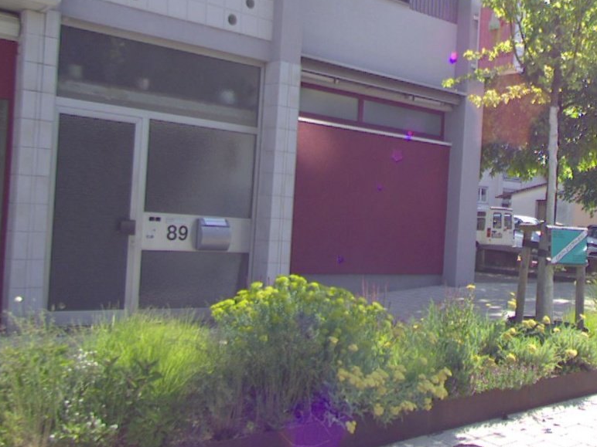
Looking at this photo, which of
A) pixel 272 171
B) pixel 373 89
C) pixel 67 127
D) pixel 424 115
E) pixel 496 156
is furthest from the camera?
pixel 496 156

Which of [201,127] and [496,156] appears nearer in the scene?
[201,127]

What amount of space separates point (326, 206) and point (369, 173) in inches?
33.8

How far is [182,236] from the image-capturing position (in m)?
8.16

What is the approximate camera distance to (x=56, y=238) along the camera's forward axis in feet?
24.6

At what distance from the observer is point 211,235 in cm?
854

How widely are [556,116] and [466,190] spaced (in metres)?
42.3

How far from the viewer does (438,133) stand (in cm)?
1098

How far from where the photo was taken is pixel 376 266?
35.0 ft

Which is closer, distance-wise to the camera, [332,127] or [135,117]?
[135,117]

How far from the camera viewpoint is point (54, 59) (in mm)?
7450

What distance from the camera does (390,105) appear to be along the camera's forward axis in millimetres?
10843

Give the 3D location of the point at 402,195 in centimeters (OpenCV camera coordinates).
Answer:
(149, -39, 1090)

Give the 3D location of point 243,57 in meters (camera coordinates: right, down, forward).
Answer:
(-0.58, -1.73, 8.34)

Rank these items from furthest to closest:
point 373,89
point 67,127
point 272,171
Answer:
point 373,89, point 272,171, point 67,127

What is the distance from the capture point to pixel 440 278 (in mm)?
11050

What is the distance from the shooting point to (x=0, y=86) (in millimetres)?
7192

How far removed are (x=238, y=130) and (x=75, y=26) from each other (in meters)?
1.91

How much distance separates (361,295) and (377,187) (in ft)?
4.90

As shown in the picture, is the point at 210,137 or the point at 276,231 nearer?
the point at 210,137

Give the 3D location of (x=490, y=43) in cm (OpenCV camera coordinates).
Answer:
(158, -143, 620)

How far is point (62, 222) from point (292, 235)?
3130 millimetres

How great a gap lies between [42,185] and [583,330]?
5.04 metres
